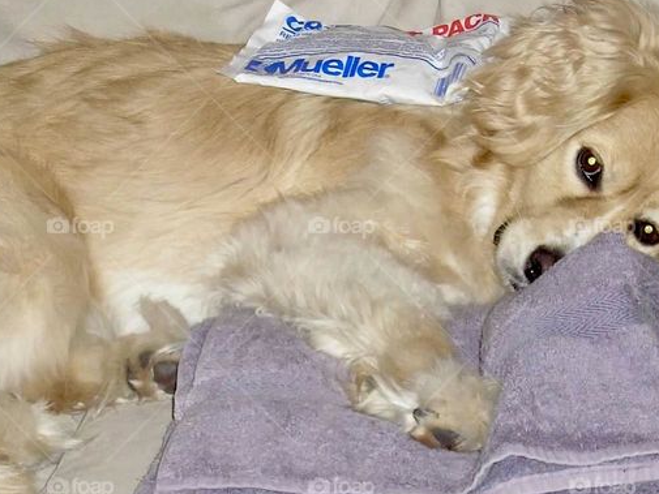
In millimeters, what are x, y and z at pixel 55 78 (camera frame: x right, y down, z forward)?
(-656, -402, 2693)

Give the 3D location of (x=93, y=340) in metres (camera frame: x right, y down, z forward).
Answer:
(-0.55, 0.22, 2.59)

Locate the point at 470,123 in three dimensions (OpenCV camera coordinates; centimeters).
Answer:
(33, -29, 265)

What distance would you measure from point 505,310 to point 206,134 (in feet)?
2.96

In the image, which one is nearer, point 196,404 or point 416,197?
point 196,404

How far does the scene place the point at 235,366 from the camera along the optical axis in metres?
2.16

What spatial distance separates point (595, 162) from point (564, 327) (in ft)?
1.74

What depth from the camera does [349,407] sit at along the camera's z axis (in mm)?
2202

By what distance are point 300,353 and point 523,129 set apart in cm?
75

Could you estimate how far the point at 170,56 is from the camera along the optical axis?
2.73m

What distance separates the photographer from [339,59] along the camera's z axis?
2507 mm

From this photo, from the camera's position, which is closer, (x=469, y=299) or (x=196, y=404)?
(x=196, y=404)

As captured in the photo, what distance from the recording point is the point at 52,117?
266cm

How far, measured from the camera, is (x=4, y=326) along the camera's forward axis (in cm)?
242

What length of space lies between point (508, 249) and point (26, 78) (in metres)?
1.21

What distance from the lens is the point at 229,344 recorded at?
222 centimetres

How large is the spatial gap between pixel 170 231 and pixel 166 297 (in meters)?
0.16

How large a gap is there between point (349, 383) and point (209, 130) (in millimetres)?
755

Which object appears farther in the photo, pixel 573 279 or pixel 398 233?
pixel 398 233

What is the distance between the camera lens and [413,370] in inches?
87.7

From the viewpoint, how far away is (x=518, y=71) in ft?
8.48
